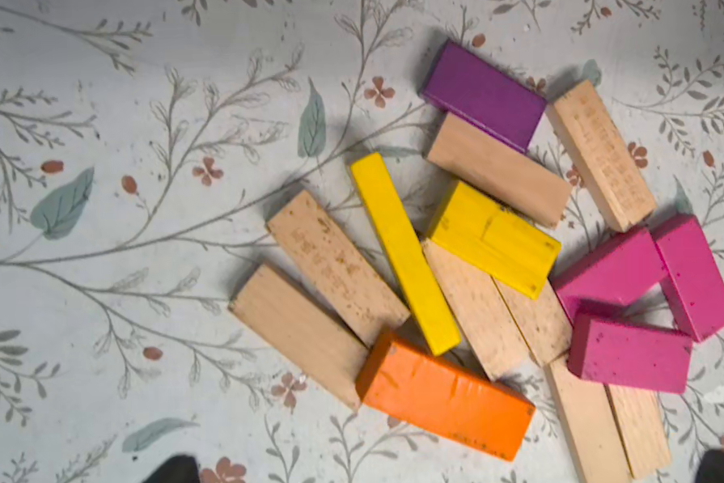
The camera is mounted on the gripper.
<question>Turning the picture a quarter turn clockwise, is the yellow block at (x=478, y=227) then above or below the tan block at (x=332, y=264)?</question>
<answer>below</answer>
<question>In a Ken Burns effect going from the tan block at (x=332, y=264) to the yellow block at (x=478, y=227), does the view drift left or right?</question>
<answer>right</answer>
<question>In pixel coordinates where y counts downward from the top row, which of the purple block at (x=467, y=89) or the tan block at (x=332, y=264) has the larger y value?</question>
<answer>the tan block</answer>
